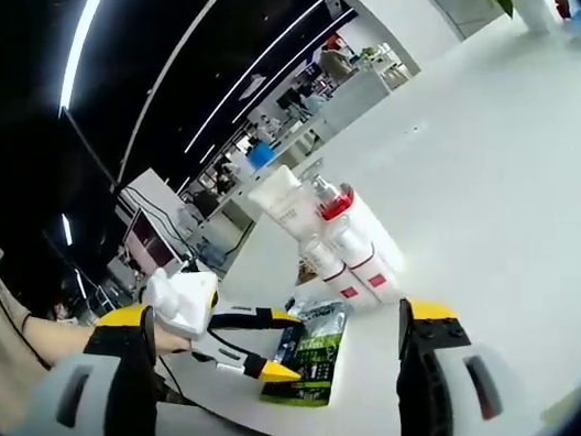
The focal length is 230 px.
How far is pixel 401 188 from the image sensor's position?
377 mm

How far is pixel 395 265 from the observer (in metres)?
0.247

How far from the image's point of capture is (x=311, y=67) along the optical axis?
4171 millimetres

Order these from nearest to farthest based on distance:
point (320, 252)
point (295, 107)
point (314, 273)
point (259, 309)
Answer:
1. point (320, 252)
2. point (259, 309)
3. point (314, 273)
4. point (295, 107)

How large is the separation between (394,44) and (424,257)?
2.776m

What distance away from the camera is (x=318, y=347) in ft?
0.842

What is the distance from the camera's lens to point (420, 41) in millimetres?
1633

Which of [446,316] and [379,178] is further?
[379,178]

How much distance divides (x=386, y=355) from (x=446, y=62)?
1.008 m

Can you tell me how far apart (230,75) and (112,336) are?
439.0cm

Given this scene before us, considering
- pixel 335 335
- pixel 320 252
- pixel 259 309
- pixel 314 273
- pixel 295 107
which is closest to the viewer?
pixel 320 252

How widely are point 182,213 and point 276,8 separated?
3.854 meters

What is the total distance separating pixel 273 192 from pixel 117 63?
8.710 ft

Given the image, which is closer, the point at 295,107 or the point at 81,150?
the point at 81,150

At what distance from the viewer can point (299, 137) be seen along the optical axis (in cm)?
253.5

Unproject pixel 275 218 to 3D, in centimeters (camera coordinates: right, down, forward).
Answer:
(-1.7, 0.1, 26.3)

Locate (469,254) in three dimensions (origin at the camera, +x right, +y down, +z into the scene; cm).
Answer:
(18.9, 4.2, 18.9)

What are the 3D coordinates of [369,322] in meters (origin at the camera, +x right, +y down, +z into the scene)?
(0.091, 0.120, 0.237)

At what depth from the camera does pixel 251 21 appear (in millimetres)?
2474

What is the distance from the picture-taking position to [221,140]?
16.168ft

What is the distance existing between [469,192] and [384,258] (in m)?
0.156

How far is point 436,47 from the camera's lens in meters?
1.624

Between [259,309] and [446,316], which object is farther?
[259,309]
